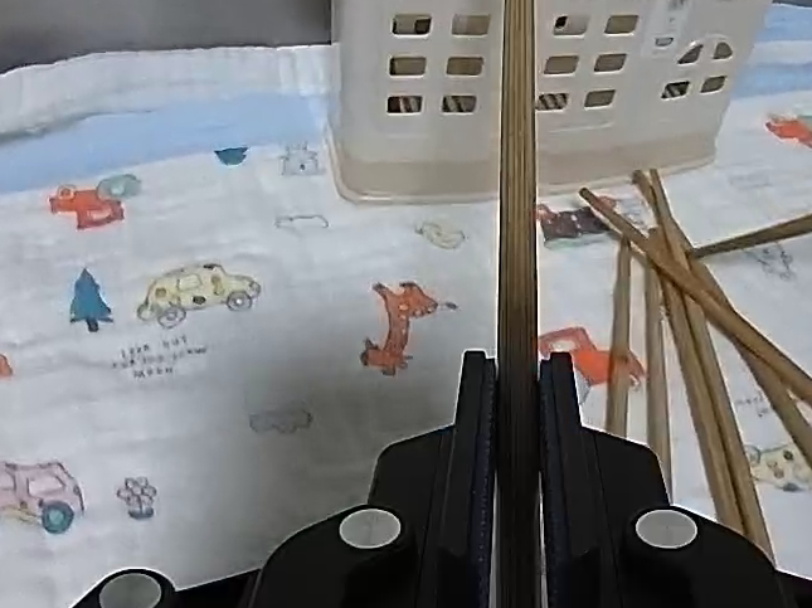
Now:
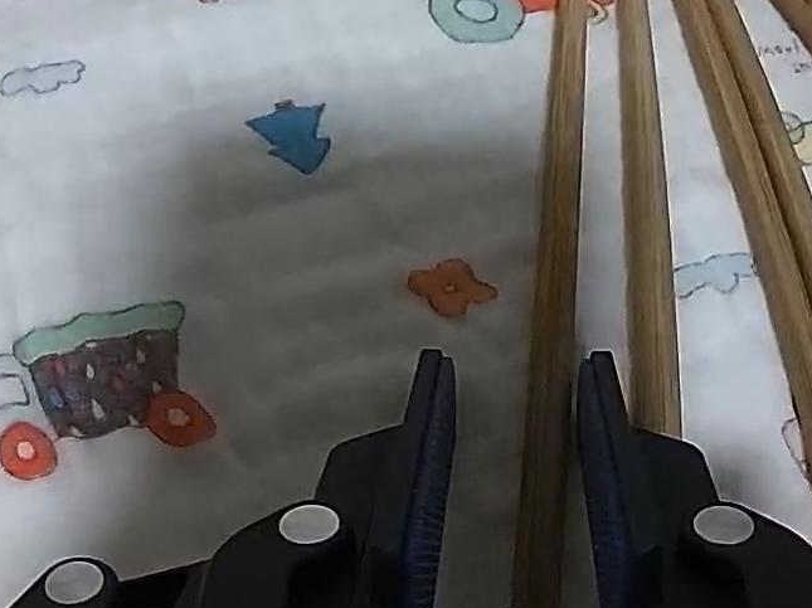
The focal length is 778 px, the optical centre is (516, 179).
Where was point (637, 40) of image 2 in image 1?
[658, 402]
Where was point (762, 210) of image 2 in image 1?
[726, 508]
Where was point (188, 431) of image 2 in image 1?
out of view
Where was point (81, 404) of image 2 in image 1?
out of view
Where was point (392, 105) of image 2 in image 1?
hidden
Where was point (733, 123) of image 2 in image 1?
[714, 460]
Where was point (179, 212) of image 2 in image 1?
hidden
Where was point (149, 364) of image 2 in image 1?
out of view
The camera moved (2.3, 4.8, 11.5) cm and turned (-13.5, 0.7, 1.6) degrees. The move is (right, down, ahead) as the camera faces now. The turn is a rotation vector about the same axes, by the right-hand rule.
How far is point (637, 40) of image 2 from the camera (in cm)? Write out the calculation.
Same point in image 1: (658, 402)
Lens distortion: too large to triangulate
Depth by eye ≈ 17.9 cm
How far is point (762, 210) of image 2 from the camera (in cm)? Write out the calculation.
Same point in image 1: (726, 508)
Lens distortion: too large to triangulate
Depth by eye ≈ 15.4 cm
